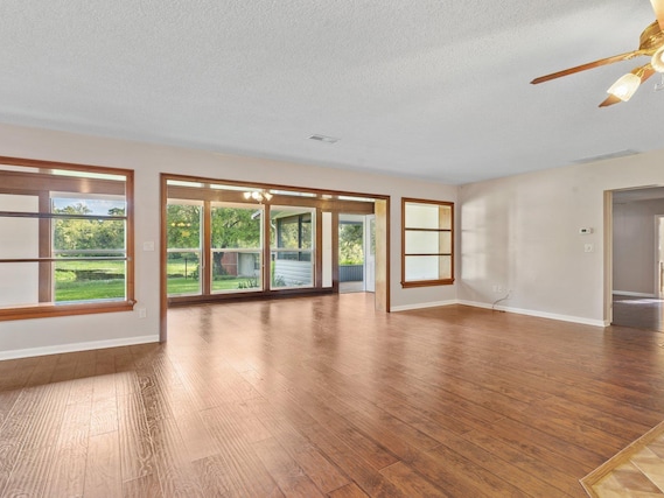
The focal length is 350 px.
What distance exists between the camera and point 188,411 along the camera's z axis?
2.54 m

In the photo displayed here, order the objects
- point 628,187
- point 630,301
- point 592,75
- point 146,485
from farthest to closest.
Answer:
point 630,301 → point 628,187 → point 592,75 → point 146,485

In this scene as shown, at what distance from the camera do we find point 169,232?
7684 millimetres

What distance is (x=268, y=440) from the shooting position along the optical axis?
84.8 inches

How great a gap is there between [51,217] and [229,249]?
430 cm

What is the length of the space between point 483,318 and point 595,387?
2904 millimetres

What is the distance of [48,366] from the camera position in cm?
350

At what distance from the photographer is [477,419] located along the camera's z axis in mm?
2416

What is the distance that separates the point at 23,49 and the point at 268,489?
3107 millimetres

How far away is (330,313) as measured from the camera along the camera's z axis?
6535 mm

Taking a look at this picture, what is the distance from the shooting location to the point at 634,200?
805cm

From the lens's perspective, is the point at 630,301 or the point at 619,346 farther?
the point at 630,301

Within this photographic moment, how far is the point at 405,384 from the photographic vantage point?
305 cm

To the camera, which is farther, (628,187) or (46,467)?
(628,187)

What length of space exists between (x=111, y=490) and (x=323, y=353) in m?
2.42

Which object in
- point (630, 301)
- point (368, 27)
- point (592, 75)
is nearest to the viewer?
point (368, 27)

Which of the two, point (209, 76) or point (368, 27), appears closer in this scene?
point (368, 27)

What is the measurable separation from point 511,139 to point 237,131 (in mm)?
3262

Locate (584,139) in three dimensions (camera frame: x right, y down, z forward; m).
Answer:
(3.04, -1.32, 4.20)

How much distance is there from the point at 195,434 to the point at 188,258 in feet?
20.4

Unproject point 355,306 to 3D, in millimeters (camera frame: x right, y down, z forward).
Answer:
(488, 1200, 7298)

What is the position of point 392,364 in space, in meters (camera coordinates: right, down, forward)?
(0.62, 1.18, 3.57)

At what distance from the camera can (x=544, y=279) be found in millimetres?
5976
